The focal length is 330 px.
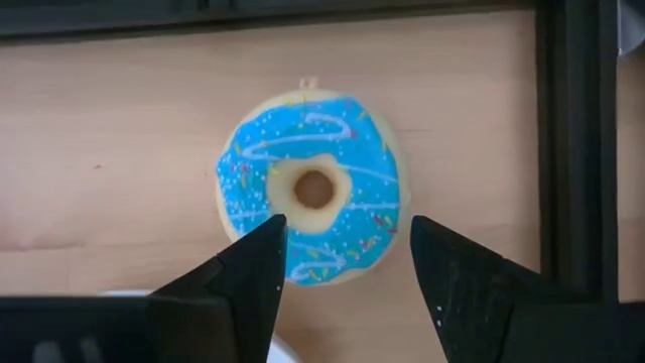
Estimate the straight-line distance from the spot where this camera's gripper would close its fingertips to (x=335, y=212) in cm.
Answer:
2.1

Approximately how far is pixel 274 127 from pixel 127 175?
84mm

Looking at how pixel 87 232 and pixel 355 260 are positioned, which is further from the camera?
pixel 87 232

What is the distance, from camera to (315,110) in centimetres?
12.4

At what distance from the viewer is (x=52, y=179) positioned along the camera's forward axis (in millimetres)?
158

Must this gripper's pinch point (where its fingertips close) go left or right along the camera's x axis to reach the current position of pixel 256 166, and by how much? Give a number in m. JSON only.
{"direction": "left", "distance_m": 0.036}

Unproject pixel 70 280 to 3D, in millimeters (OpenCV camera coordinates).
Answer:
(-126, 50, 161)

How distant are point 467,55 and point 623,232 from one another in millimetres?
107

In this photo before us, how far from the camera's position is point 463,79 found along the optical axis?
15.0cm

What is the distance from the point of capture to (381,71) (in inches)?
5.94

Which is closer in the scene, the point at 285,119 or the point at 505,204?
the point at 285,119

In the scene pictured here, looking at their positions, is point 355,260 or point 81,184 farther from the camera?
point 81,184

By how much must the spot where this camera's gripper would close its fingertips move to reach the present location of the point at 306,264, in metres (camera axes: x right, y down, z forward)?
(-0.017, 0.014, 0.018)

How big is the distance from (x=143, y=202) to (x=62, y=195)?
41mm

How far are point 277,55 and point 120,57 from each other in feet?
0.25

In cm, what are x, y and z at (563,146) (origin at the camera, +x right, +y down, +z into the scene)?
(10.8, -1.6, 14.4)

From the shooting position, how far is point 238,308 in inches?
2.38

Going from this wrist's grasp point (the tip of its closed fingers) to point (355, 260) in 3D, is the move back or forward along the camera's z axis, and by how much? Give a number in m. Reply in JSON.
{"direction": "forward", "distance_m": 0.019}

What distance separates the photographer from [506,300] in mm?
61

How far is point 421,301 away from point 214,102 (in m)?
0.14

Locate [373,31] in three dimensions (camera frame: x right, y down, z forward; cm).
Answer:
(2.3, -6.9, 15.0)

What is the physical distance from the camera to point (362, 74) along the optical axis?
0.15 metres

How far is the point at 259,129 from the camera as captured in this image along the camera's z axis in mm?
127

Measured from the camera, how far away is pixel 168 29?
15.2cm

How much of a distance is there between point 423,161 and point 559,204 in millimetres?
64
